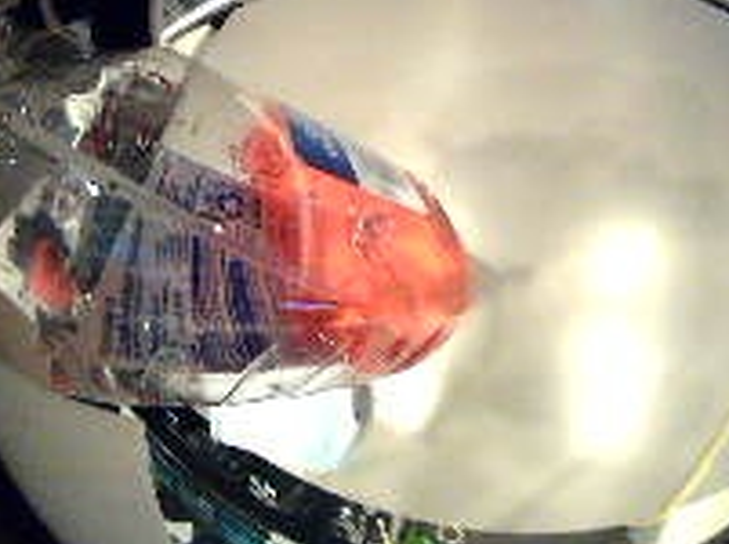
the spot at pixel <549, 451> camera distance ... 9.1 in.
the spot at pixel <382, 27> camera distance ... 13.7 in.
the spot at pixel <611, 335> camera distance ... 8.4 in.
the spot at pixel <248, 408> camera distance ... 14.8 in.
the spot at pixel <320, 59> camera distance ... 15.4 in.
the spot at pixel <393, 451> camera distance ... 11.9 in.
